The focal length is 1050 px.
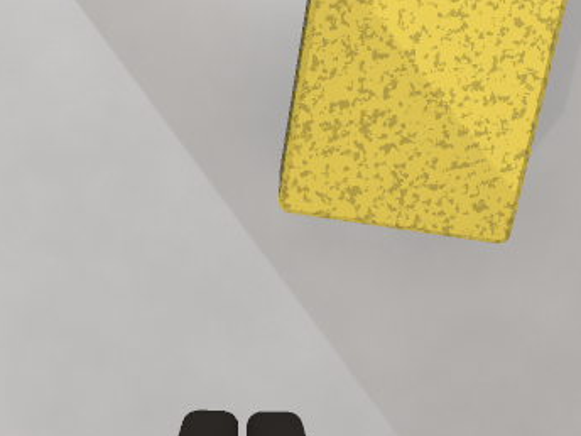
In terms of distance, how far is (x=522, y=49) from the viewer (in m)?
0.312

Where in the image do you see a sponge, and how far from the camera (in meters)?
(429,36), 0.311 meters

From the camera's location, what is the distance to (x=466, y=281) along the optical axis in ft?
1.223

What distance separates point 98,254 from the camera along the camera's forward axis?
369mm

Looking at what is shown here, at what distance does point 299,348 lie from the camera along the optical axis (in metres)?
0.382

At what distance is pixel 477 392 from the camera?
388 millimetres

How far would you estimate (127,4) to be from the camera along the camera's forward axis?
0.339m

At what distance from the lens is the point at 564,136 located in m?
0.355

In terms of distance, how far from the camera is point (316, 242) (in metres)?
0.368

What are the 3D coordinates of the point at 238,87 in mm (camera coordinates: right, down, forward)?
(-17, -43, 349)
